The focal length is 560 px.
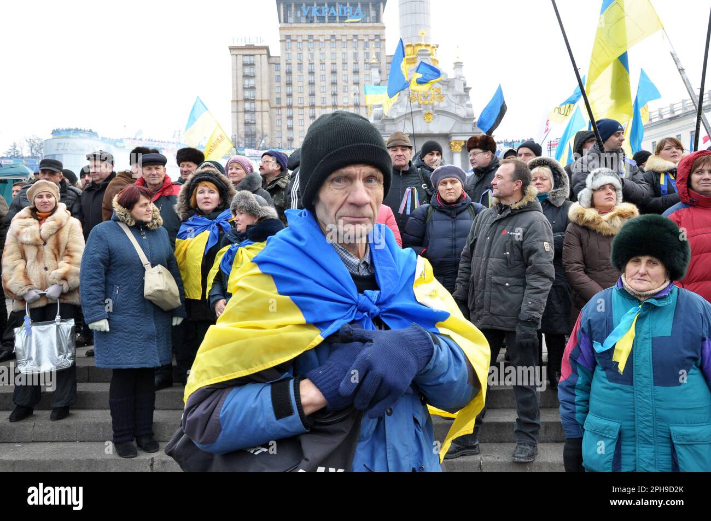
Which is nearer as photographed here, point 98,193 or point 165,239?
point 165,239

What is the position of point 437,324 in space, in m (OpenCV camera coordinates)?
(0.26, 0.20, 1.80)

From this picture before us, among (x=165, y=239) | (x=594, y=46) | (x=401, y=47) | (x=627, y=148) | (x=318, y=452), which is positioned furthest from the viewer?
(x=401, y=47)

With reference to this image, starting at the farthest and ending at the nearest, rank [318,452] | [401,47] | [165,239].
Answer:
[401,47]
[165,239]
[318,452]

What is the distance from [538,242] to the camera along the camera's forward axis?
4500 millimetres

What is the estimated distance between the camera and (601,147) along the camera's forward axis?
238 inches

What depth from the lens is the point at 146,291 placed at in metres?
4.80

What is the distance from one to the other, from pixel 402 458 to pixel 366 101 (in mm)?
24995

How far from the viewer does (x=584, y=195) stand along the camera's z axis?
5066 mm

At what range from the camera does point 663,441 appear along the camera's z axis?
271 cm

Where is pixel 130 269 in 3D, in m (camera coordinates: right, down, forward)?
(-1.93, 0.08, 4.86)

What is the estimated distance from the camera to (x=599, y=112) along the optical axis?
6738 mm

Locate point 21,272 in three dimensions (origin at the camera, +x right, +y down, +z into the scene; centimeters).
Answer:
(-327, 12, 552)

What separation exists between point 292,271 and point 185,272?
403 centimetres

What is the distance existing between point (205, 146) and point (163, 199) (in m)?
5.45

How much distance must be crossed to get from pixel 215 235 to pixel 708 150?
4.21m

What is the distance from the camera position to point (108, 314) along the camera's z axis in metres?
4.75

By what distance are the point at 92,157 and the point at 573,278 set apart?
5.73 metres

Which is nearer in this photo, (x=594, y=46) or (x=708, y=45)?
(x=708, y=45)

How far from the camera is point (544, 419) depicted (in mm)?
5066

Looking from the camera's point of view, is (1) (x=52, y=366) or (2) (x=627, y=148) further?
(2) (x=627, y=148)

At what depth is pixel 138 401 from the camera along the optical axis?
4.82 meters

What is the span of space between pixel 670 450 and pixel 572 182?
14.1 feet
